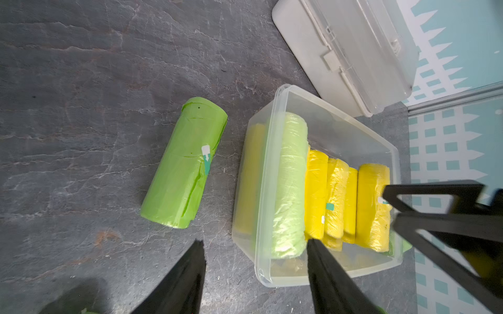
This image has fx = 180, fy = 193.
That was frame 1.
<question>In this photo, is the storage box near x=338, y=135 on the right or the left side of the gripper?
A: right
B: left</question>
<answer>A: right</answer>
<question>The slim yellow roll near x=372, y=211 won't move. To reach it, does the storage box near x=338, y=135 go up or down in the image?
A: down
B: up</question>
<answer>A: down</answer>
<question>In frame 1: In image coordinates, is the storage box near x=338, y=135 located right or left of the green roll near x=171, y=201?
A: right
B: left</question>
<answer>A: right</answer>
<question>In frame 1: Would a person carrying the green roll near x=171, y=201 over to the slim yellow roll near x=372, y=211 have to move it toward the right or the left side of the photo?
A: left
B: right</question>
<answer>B: right</answer>
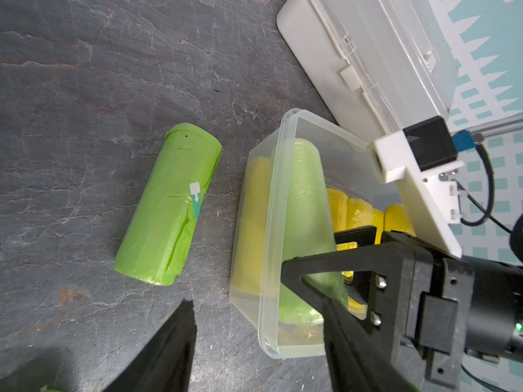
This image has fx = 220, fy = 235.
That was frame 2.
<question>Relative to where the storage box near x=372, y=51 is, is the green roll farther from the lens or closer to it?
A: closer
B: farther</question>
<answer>A: closer</answer>
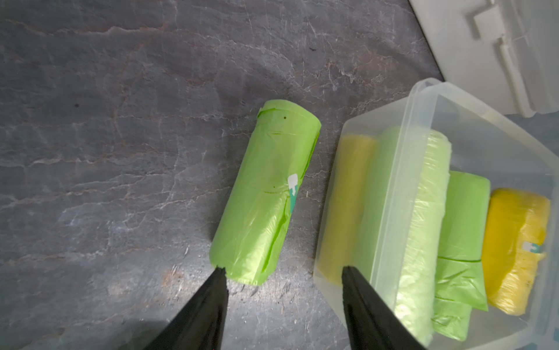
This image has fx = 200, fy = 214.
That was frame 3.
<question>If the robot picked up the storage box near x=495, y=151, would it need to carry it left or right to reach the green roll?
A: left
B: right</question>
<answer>A: left</answer>
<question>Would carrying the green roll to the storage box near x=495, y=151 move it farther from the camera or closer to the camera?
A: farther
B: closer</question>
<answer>A: farther</answer>
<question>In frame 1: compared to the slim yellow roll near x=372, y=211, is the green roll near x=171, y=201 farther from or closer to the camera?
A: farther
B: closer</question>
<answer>B: closer</answer>
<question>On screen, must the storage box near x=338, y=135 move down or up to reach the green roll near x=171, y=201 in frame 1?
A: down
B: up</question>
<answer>A: down</answer>
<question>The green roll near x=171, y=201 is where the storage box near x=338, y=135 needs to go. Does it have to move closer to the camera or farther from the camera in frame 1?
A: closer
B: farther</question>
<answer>A: closer</answer>
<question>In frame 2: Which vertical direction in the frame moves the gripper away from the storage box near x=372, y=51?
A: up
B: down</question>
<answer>B: down</answer>
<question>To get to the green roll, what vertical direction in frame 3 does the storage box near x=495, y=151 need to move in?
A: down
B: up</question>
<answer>A: down</answer>
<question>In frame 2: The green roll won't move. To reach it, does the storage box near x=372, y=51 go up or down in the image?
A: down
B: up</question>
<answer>A: down</answer>
